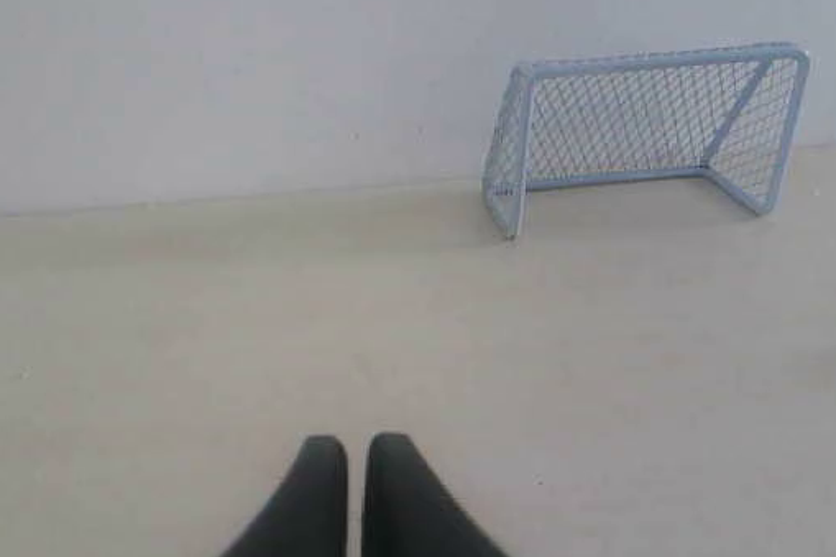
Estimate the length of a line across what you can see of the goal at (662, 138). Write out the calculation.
Real span: about 22.5 cm
Edge pixels: (488, 153), (796, 127)
Span in the image = sqrt((796 - 488)^2 + (153 - 127)^2) = 309 px
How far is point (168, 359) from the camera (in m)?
0.50
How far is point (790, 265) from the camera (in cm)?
54.8
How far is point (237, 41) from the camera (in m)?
0.64
